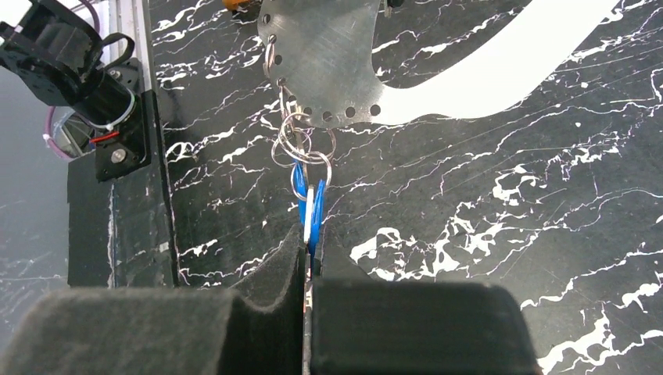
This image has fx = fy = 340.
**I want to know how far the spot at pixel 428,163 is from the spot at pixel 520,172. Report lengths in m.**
0.082

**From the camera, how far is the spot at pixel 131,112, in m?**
0.435

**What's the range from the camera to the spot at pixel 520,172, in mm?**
308

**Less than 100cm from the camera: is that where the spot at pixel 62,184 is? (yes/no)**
yes

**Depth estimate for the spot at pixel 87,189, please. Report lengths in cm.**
41.0

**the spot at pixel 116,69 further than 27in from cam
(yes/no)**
no

